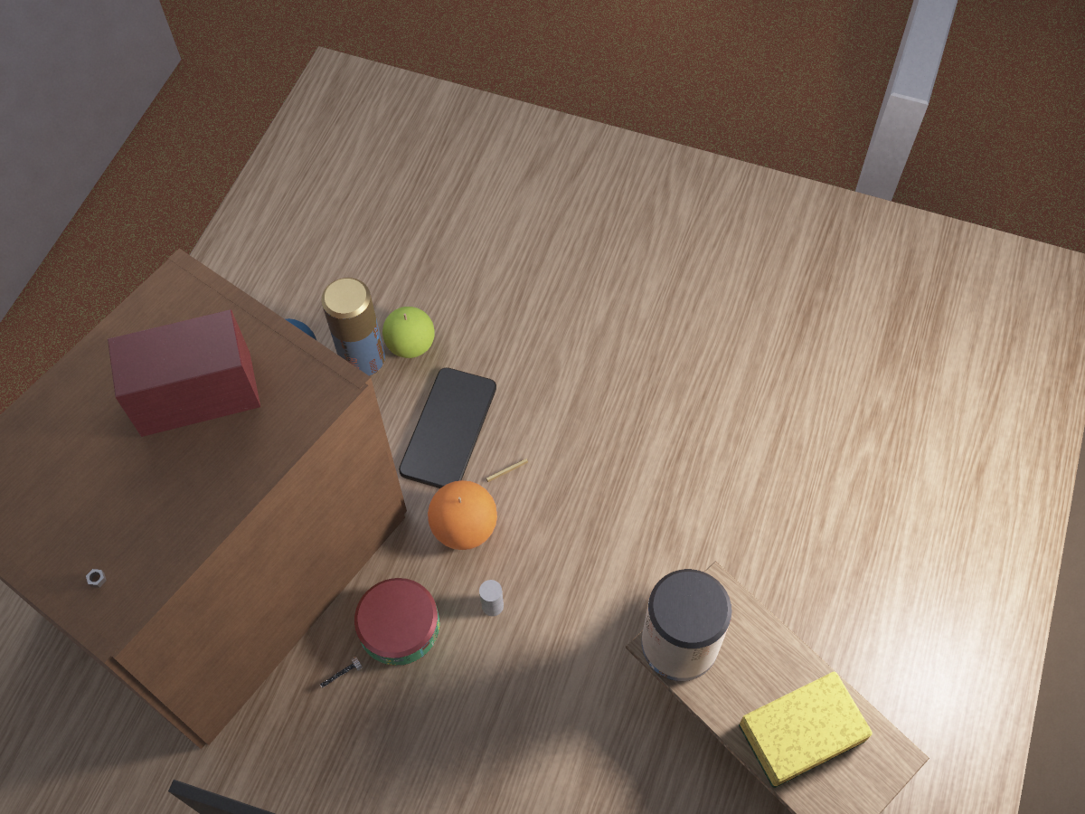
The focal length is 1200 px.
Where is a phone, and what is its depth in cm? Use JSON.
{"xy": [448, 428], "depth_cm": 135.9}
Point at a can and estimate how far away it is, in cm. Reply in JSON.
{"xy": [397, 621], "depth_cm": 122.3}
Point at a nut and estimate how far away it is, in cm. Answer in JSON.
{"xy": [94, 573], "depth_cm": 97.4}
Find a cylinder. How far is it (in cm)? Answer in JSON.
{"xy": [491, 598], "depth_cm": 122.2}
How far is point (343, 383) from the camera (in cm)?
106.1
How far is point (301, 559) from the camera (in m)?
1.143
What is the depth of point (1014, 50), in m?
2.842
